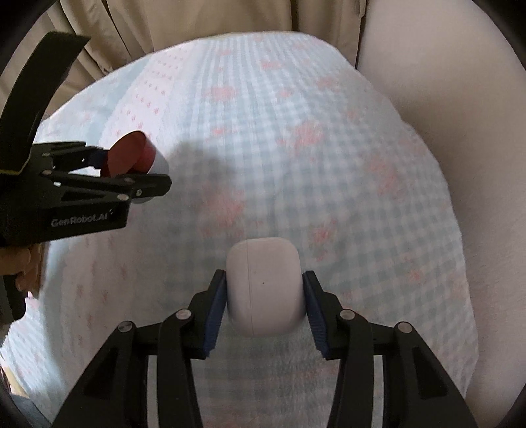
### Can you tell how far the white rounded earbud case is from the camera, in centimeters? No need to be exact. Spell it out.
ten centimetres

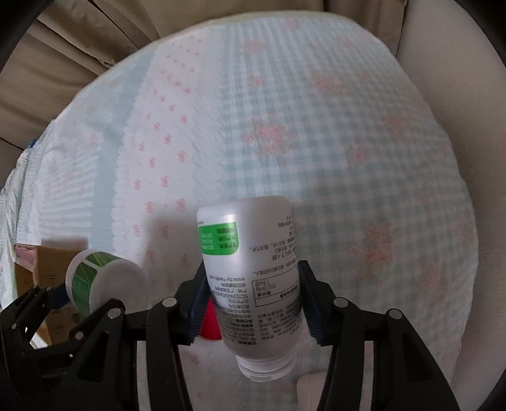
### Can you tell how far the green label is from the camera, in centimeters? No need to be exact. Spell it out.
eight centimetres

